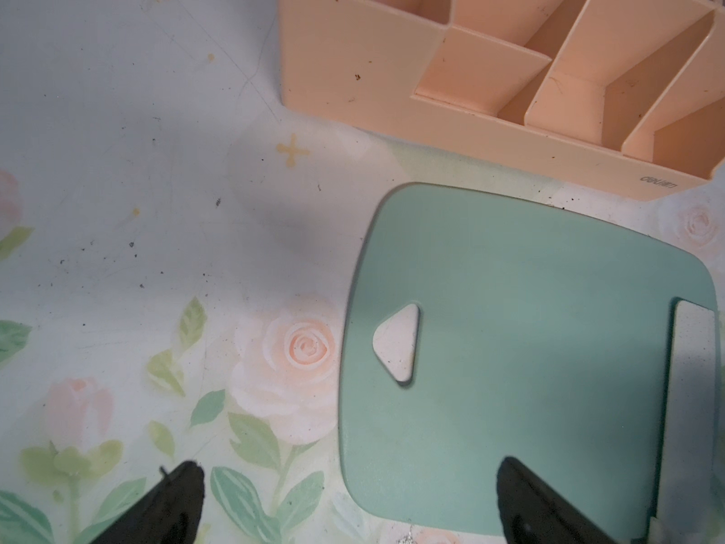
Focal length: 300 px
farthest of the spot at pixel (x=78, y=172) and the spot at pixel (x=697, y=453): The spot at pixel (x=697, y=453).
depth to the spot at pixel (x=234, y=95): 21.5 cm.
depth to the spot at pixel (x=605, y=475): 25.8 cm.
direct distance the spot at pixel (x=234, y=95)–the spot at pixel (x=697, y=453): 48.1 cm.
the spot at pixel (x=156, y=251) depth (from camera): 19.8 cm.
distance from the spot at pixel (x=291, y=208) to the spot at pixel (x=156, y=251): 9.3 cm.
